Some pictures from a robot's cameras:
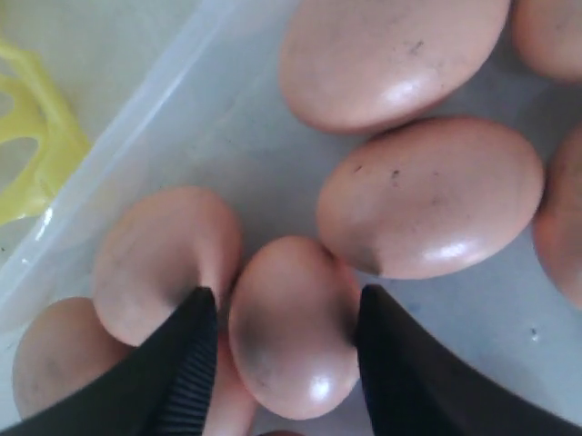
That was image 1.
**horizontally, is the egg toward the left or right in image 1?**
Right.

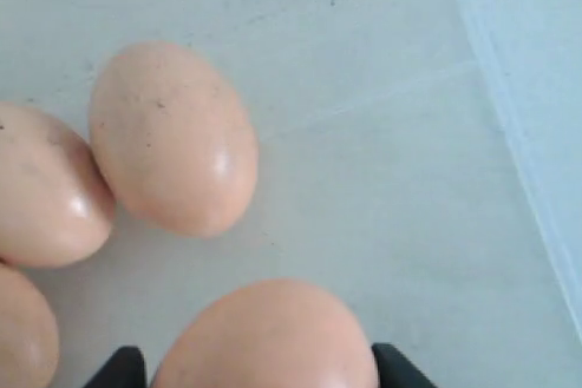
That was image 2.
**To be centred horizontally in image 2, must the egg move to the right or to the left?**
Right.

